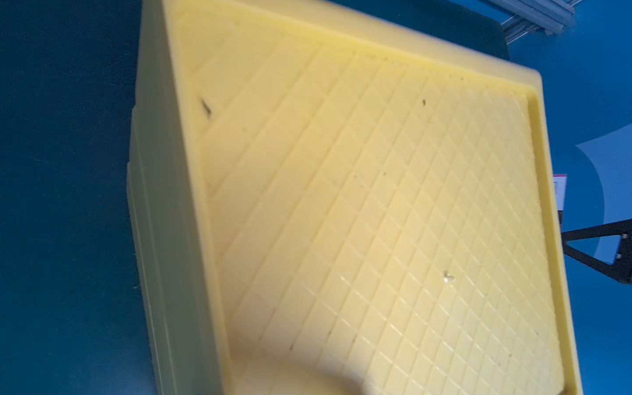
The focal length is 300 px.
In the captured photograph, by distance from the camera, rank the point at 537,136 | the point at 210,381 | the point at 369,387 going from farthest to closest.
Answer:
the point at 537,136
the point at 369,387
the point at 210,381

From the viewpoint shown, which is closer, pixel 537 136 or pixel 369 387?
pixel 369 387

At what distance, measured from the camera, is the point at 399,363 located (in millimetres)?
100

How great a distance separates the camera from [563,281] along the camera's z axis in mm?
169

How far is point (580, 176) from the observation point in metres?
0.63

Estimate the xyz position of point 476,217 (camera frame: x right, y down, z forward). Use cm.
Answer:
(6.9, 0.9, 13.5)

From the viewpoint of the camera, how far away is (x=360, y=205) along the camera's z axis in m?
0.10

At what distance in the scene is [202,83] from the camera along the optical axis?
3.03 inches

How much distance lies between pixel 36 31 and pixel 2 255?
167mm

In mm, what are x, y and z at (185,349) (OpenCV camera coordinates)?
(-40, 44, 84)

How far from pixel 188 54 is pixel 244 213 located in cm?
4.1

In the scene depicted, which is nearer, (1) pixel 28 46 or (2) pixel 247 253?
(2) pixel 247 253

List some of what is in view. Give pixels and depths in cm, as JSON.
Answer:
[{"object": "cabinet", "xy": [375, 206], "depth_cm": 10.3}]

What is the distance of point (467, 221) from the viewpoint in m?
0.13

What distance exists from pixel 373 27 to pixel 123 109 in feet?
0.78

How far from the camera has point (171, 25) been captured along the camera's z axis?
0.239 ft

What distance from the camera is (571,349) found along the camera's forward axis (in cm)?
16.6

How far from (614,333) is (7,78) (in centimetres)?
90.9
